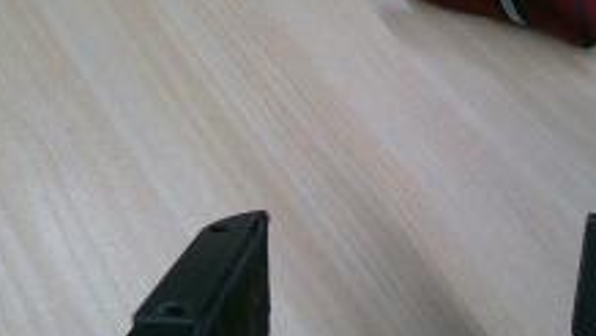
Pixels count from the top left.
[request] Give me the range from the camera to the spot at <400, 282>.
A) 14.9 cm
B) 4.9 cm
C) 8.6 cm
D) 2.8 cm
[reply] A
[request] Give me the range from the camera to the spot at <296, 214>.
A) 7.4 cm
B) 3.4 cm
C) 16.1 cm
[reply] C
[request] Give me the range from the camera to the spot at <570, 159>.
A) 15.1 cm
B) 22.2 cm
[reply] A
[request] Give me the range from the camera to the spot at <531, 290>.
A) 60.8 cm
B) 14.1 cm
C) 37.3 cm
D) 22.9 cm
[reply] B
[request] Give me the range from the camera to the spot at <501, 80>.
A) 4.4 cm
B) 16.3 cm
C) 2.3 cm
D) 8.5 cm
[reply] B
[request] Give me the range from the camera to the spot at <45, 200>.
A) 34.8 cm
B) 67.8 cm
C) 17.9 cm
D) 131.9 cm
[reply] C
